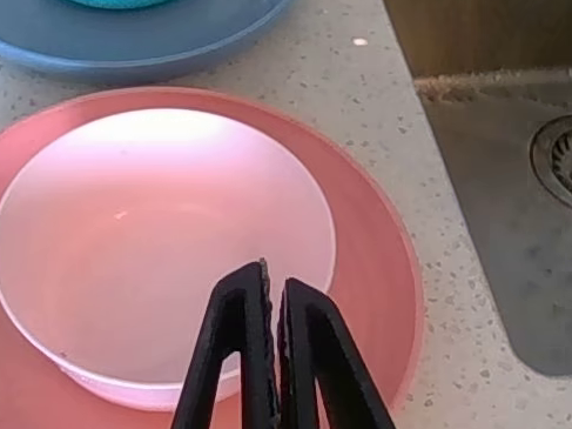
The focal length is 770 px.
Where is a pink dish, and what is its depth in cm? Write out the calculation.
Pixel: (160, 238)
Endpoints: (27, 339), (281, 146)
Size in the image = √((281 - 27)² + (339 - 146)²) = 319 px
Actual size ≈ 10.9 cm
Depth = focal length · actual size / size in the image = 770 · 10.9 / 319 = 26.3 cm
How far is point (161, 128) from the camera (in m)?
0.270
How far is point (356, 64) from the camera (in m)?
0.368
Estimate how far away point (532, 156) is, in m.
0.605
